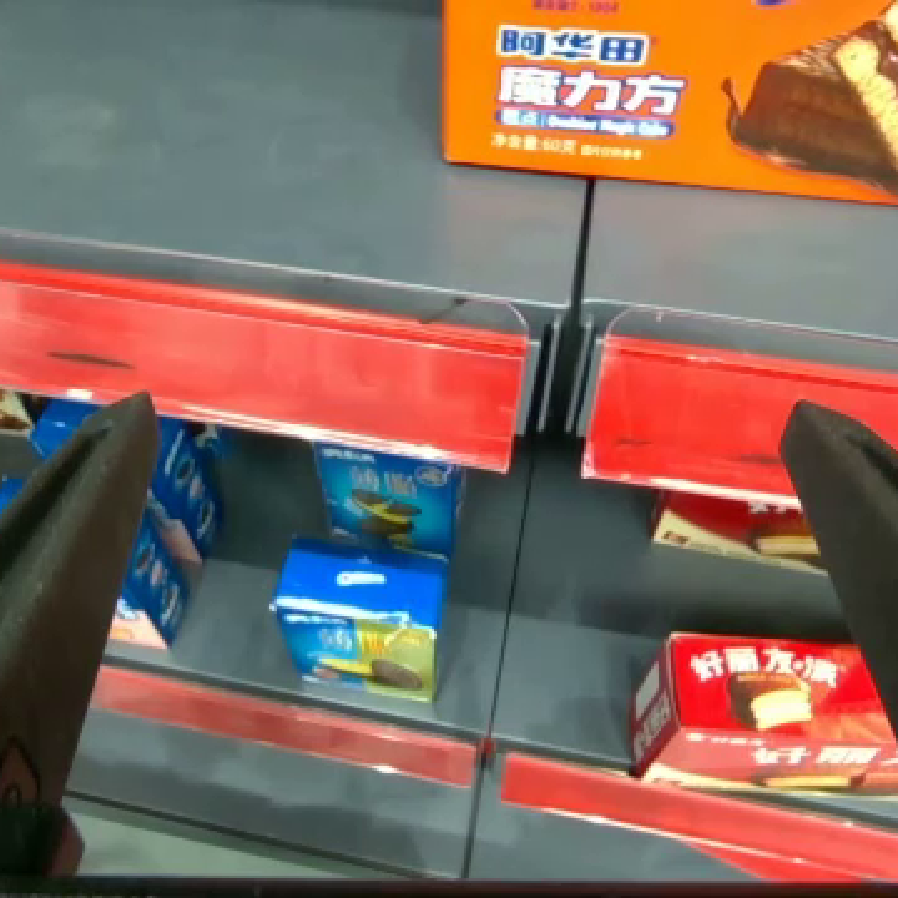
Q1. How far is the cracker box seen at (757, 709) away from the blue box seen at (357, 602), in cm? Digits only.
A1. 23.3

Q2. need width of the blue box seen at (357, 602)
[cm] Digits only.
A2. 9.7

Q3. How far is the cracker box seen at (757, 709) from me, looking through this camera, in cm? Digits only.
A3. 45.2

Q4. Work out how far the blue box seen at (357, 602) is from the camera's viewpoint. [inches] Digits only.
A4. 18.8

